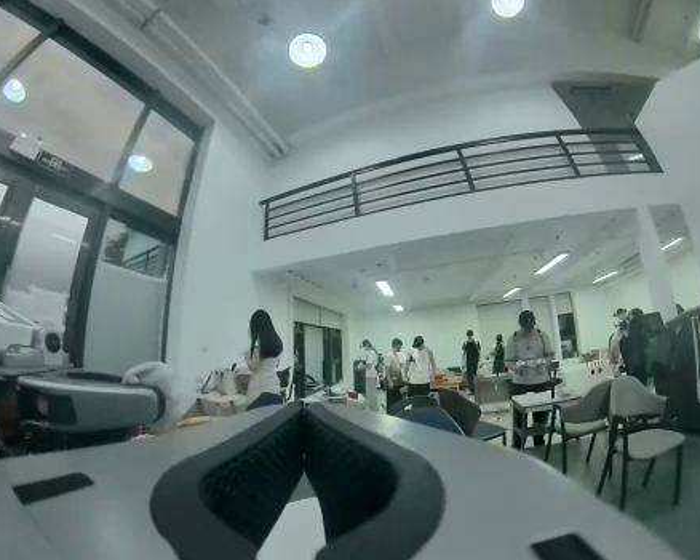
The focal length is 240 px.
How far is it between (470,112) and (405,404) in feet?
15.233

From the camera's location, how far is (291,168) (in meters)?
4.350

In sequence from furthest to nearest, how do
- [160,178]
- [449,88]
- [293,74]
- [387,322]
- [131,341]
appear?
1. [387,322]
2. [449,88]
3. [293,74]
4. [160,178]
5. [131,341]

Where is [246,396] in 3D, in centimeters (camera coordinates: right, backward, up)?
(-102.2, -218.5, -120.8)

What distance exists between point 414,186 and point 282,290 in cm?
294.6

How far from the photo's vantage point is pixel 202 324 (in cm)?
262.9

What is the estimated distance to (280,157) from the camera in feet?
14.911

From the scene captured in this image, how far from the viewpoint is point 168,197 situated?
2.704 meters

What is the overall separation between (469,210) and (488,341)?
6042 mm

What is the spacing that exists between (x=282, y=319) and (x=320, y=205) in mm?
2183

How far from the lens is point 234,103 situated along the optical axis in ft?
11.057

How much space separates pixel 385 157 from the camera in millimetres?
3797

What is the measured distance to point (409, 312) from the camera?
23.944 ft

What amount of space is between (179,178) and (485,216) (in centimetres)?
430.2

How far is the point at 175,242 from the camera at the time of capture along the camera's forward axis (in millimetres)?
2694

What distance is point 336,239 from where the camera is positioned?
3.400 m

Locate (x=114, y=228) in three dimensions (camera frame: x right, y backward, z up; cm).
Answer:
(-267.2, -194.2, 62.0)

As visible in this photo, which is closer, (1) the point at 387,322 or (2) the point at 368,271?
(2) the point at 368,271

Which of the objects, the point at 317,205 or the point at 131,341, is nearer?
the point at 131,341

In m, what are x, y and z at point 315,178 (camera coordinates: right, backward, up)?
(-0.569, -4.072, 1.807)

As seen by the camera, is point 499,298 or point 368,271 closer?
point 368,271

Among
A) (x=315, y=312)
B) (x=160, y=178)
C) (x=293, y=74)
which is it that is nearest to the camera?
(x=160, y=178)

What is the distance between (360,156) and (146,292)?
12.730ft
